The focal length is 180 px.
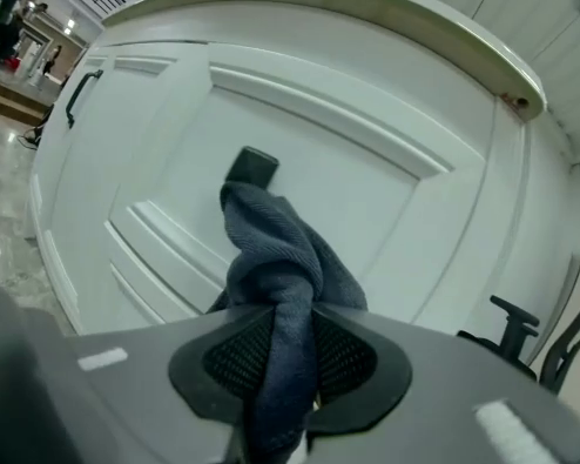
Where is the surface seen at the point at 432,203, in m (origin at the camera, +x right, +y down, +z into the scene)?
(0.097, -0.018, 0.100)

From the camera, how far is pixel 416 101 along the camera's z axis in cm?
9.4

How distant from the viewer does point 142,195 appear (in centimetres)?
13.4

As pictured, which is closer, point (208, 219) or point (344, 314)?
point (344, 314)

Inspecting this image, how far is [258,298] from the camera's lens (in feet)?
0.344

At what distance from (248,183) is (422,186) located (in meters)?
0.116

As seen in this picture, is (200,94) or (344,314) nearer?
(344,314)

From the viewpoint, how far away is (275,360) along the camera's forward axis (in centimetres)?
9.6

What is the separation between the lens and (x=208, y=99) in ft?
0.397

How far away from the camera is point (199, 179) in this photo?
12.5 cm

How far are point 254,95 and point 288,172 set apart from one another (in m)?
0.071

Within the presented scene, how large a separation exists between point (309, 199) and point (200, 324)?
93 millimetres

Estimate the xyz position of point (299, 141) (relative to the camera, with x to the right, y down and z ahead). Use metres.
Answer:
(0.007, -0.062, 0.112)

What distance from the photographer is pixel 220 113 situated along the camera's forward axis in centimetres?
12.0

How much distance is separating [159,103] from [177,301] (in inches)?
7.46

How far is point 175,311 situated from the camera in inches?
5.11

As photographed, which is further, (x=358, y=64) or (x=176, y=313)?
(x=176, y=313)

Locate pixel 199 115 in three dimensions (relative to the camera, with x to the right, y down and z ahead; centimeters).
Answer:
(-7.9, -9.7, 12.3)

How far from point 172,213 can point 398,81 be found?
21.0 centimetres

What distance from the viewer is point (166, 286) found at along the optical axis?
0.131 metres

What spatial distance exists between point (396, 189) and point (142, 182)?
211 mm
